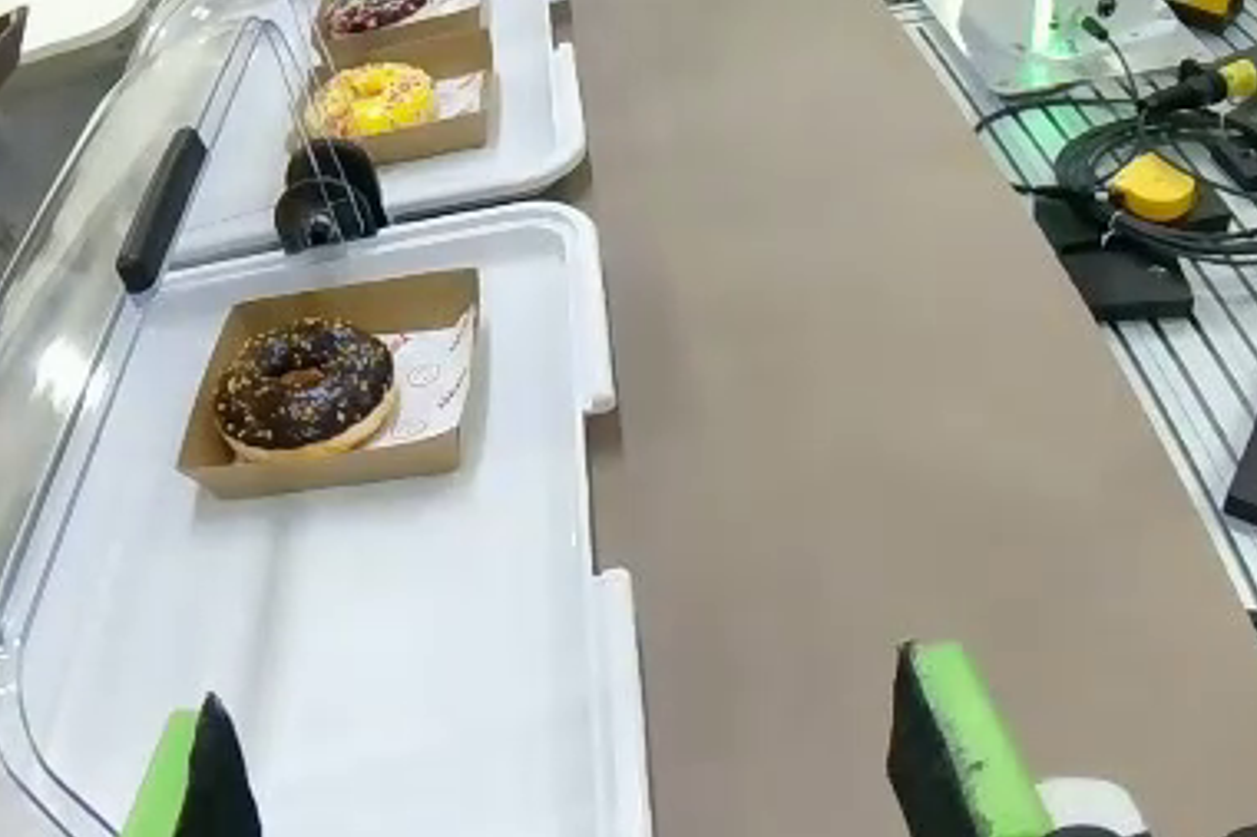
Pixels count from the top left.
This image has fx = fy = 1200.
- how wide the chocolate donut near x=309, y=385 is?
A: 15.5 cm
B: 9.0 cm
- B: 9.0 cm
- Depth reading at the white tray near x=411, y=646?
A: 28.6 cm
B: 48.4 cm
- B: 48.4 cm
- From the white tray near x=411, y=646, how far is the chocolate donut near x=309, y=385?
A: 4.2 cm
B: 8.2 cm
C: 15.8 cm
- C: 15.8 cm
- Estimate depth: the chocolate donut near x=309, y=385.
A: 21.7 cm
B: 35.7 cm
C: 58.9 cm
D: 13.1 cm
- C: 58.9 cm
